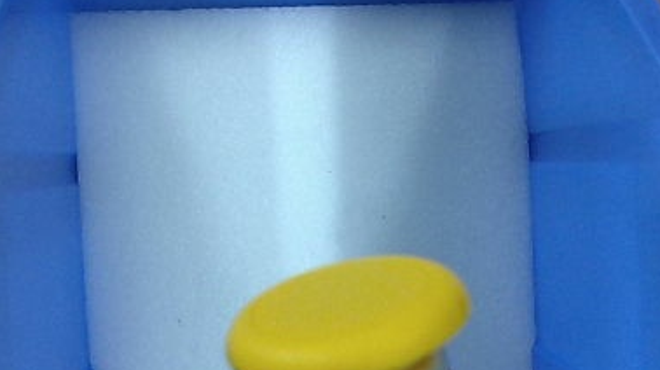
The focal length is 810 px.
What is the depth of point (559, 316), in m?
0.296
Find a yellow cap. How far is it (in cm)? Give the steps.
Position in the image: (353, 325)
Opposite edges: (229, 349), (469, 309)
Size in pixels = √((469 - 229)² + (349 - 309)²) = 243 px
Actual size ≈ 4.4 cm
Distance from the camera = focal length · actual size / size in pixels = 810 · 4.4 / 243 = 14.7 cm
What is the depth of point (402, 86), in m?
0.315
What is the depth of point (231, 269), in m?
0.310
